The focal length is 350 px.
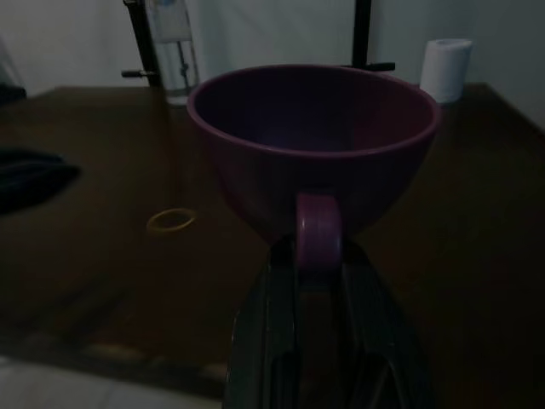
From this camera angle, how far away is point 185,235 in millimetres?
291

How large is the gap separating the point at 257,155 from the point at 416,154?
0.047 metres

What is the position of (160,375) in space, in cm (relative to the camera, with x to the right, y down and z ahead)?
(-6.1, 9.6, 19.1)

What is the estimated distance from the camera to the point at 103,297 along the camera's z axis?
24.1cm

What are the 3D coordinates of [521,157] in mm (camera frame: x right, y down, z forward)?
(273, -48, 375)

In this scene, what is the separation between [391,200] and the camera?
4.49 inches

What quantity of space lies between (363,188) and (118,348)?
18.3 centimetres

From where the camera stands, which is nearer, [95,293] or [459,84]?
[95,293]

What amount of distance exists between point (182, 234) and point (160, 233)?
0.068 ft

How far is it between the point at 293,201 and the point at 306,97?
75 mm

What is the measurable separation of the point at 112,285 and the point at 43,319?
0.151ft

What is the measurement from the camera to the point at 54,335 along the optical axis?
0.719ft

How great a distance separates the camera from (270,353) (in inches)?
2.57

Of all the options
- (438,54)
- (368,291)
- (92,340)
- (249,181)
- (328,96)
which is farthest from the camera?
(438,54)

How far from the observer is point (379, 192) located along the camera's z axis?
104 millimetres

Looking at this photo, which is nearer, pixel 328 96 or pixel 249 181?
pixel 249 181

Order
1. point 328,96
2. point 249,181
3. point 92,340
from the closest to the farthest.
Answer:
point 249,181 → point 328,96 → point 92,340

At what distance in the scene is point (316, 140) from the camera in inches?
6.67

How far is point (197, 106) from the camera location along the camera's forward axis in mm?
125

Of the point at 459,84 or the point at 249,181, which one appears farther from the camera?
the point at 459,84

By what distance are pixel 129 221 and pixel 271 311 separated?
276mm

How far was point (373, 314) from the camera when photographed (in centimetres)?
7.3

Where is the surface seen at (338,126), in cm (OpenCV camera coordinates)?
(3.2, -3.5, 16.2)
